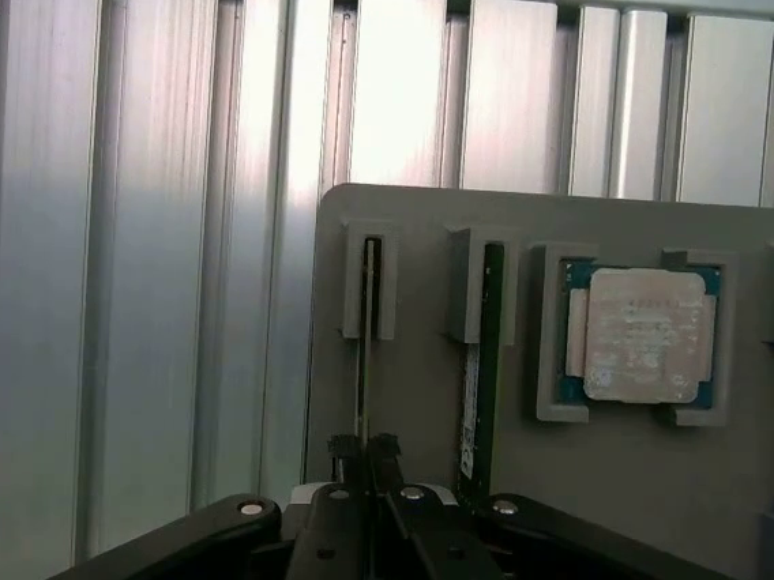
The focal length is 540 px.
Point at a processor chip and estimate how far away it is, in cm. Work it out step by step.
Position in the image: (638, 334)
Opposite edges: (645, 403), (651, 269)
Apparent span = sqrt((651 - 645)^2 + (403 - 269)^2) = 134 px
True span: about 4.4 cm
Depth = focal length * true span / apparent span = 540 * 4.4 / 134 = 17.7 cm
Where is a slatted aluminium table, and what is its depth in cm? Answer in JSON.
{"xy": [108, 293], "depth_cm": 18.8}
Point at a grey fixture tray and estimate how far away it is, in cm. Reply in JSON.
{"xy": [611, 497], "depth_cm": 18.5}
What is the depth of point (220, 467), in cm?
19.0
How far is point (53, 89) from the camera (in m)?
0.185
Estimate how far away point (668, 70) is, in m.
0.194
